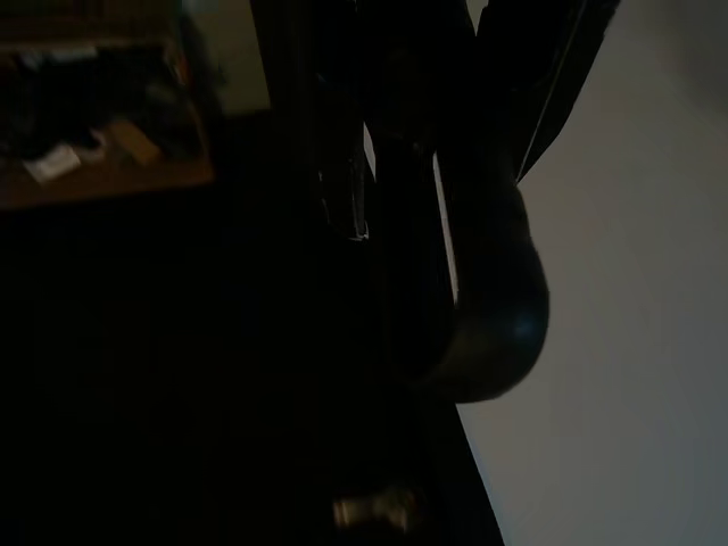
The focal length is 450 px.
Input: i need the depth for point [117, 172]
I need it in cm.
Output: 80.2 centimetres
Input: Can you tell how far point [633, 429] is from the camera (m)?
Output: 0.392 metres
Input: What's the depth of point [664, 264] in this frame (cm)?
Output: 45.0 centimetres
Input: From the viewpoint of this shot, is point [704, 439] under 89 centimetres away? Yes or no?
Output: Yes
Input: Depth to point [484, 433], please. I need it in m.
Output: 0.401 metres
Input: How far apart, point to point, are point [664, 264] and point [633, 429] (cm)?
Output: 17.3 centimetres
